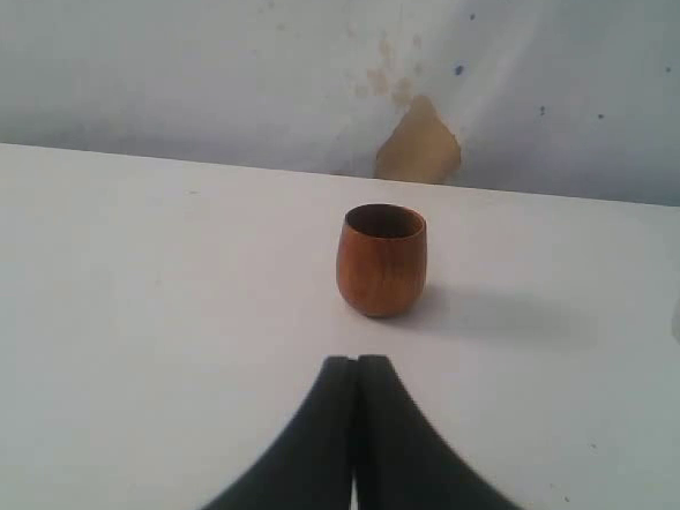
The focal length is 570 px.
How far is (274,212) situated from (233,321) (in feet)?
0.678

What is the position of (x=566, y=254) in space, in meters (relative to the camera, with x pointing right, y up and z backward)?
(0.229, 0.001, -0.576)

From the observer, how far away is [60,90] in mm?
754

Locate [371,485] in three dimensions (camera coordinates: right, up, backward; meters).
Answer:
(0.005, -0.035, -0.088)

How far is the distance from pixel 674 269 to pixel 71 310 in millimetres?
549

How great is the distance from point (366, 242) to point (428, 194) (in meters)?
0.304

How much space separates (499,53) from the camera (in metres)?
0.662

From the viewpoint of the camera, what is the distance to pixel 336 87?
27.81 inches

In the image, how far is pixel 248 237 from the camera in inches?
22.60

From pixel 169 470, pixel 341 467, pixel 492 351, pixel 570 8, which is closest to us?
pixel 341 467

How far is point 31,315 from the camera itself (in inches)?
17.44

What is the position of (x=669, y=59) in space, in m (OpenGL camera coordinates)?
(0.374, 0.222, -0.641)

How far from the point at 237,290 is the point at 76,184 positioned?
0.994 ft

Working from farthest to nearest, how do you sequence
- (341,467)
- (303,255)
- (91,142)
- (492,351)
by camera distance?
(91,142)
(303,255)
(492,351)
(341,467)

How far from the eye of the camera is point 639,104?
670 millimetres

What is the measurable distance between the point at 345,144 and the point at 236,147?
0.490 feet

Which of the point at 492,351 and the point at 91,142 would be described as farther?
the point at 91,142

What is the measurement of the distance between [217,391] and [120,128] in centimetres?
51.8

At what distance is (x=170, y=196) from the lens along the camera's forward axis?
652 mm

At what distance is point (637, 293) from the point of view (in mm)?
514

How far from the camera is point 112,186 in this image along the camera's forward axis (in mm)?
669

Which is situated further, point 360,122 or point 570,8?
point 360,122
